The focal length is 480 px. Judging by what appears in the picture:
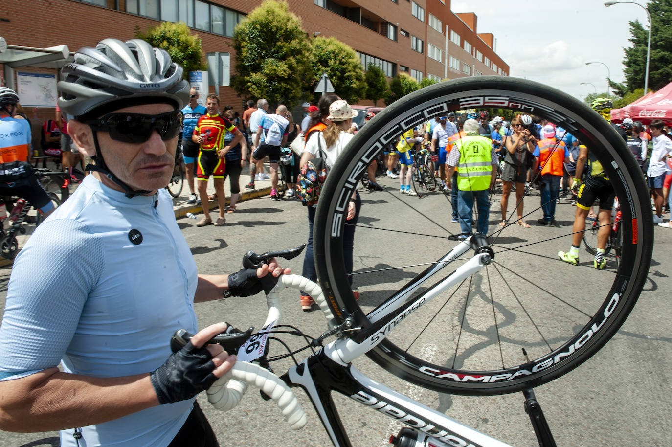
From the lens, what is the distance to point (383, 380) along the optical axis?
315 cm

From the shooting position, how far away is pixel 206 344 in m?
1.15

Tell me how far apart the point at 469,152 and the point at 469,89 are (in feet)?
17.2

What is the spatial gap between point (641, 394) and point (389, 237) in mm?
4248

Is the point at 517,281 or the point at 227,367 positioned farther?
the point at 517,281

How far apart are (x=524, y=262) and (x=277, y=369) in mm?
4043

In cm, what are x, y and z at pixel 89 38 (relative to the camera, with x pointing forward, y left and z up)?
(1569, 808, 606)

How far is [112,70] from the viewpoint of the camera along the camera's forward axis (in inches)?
50.6

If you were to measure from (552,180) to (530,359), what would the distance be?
6012 mm

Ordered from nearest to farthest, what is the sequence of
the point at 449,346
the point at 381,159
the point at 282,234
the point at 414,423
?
the point at 414,423 < the point at 381,159 < the point at 449,346 < the point at 282,234

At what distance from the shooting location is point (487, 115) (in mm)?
3236

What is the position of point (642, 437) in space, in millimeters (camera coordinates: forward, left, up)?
(2586, -1654, -1155)

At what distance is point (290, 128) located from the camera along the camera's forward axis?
476 inches

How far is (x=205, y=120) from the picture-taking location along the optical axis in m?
7.72

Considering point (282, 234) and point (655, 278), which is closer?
point (655, 278)

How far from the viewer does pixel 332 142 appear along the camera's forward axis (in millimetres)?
4598

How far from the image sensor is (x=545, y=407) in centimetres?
285

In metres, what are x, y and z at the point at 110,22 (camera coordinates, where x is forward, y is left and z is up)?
(16.33, 7.69, 6.84)

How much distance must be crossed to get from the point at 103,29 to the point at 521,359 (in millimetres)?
17327

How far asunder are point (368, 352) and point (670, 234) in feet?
28.6

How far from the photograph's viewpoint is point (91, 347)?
1.24 meters

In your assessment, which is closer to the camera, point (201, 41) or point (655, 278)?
point (655, 278)

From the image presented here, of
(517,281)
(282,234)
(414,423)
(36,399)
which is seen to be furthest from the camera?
(282,234)
